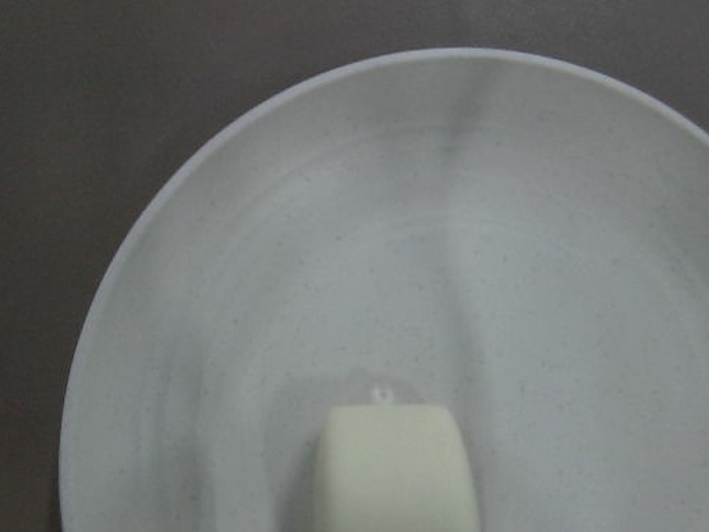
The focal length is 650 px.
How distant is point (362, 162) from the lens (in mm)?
182

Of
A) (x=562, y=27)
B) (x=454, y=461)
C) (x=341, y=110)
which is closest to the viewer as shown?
(x=454, y=461)

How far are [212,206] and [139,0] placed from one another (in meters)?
0.076

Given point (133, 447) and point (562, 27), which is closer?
point (133, 447)

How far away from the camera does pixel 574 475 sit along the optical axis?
0.593ft

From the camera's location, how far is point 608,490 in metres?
0.180

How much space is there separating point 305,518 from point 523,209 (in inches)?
4.19

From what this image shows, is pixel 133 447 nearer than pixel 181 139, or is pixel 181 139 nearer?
pixel 133 447

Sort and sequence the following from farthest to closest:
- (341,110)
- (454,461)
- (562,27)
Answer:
(562,27)
(341,110)
(454,461)

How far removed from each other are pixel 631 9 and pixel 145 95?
0.156m

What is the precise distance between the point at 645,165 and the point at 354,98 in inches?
3.31

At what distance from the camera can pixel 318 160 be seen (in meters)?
0.179

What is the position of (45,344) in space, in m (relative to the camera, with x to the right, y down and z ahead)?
(-0.086, 0.022, 0.180)

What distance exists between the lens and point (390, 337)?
7.23 inches

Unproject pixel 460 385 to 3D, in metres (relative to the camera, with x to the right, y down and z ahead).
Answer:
(0.030, 0.034, 0.183)

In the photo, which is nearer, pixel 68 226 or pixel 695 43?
pixel 68 226

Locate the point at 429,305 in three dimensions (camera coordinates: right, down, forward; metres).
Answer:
(0.022, 0.011, 0.186)

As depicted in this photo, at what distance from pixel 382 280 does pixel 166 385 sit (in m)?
0.065

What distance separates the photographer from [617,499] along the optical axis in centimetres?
18.0

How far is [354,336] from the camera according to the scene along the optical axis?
0.183 m

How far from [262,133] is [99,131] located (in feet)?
0.179

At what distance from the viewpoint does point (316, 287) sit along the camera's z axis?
0.600ft

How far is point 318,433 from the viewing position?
177mm
